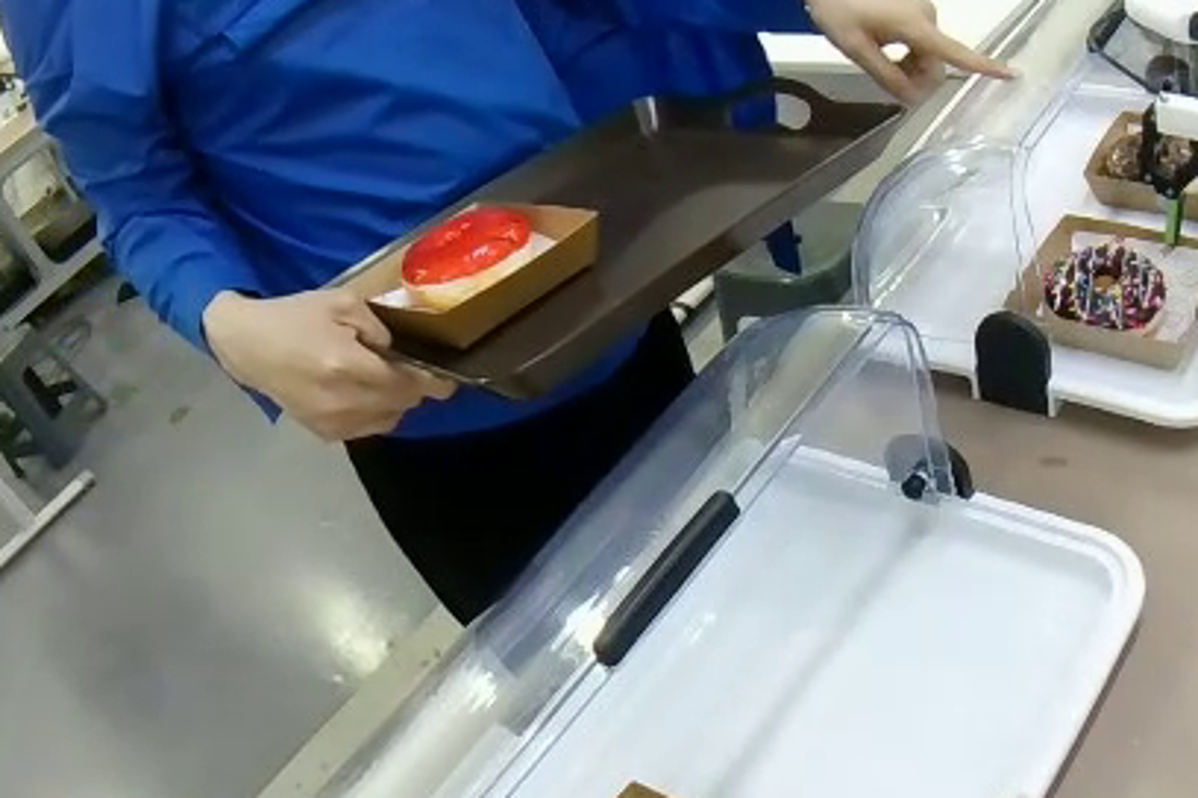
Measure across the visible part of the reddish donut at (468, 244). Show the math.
Real size ≈ 8.5 cm
Edges: (402, 277), (523, 217)
Size in the image = √((523 - 402)² + (277 - 217)²) = 135 px
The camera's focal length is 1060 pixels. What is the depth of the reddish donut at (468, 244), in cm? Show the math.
Depth = focal length · real size / size in the image = 1060 · 8.5 / 135 = 66.7 cm
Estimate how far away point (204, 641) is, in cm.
234.0
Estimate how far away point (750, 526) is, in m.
0.706
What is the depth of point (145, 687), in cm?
229.2
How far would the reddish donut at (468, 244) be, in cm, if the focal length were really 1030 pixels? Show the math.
Depth = focal length · real size / size in the image = 1030 · 8.5 / 135 = 64.9 cm
